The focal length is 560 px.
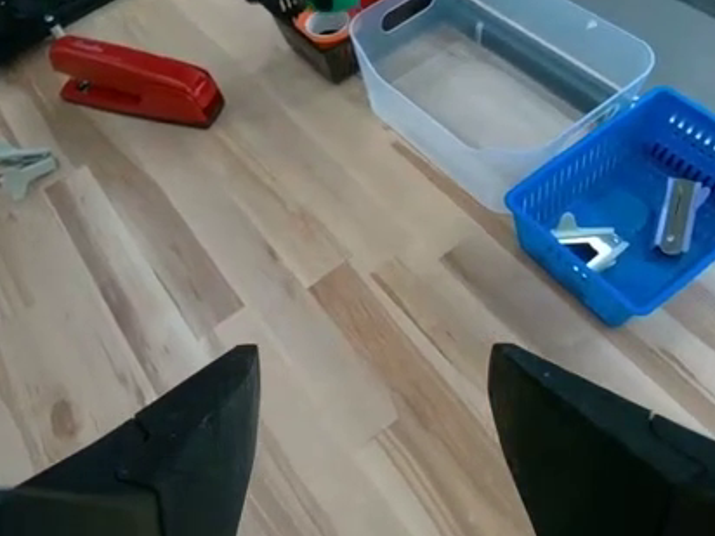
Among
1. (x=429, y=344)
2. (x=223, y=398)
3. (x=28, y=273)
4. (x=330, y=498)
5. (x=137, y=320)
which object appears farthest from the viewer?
(x=28, y=273)

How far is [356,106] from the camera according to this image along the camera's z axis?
1.690 ft

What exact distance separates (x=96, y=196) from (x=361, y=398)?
310 mm

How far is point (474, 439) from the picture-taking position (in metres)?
0.36

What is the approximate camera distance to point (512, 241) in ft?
1.40

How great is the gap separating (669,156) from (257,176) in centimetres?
32.5

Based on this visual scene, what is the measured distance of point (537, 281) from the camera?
0.41 metres

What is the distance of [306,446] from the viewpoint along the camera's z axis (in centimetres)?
36.9

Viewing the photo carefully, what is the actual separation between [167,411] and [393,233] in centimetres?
37.6

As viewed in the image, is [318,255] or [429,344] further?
[318,255]

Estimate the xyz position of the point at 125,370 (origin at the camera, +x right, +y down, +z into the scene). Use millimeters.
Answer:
(-174, 77, 411)

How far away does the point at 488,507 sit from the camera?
340mm

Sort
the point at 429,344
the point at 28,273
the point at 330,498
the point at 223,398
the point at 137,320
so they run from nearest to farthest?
the point at 223,398 < the point at 330,498 < the point at 429,344 < the point at 137,320 < the point at 28,273

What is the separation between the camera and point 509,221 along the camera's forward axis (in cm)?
43.7

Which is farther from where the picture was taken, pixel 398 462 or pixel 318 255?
pixel 318 255

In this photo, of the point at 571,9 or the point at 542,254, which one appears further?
the point at 571,9

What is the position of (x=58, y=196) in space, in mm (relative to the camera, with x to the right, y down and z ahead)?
(-278, -66, 505)

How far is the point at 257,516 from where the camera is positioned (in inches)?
13.81

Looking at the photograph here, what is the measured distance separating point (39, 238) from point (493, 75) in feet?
1.42

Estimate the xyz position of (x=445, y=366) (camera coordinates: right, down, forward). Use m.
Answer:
(0.059, 0.068, 0.386)

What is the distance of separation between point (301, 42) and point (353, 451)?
0.37 m

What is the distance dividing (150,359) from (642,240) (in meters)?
0.37

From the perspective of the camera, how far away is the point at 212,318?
42.4 cm
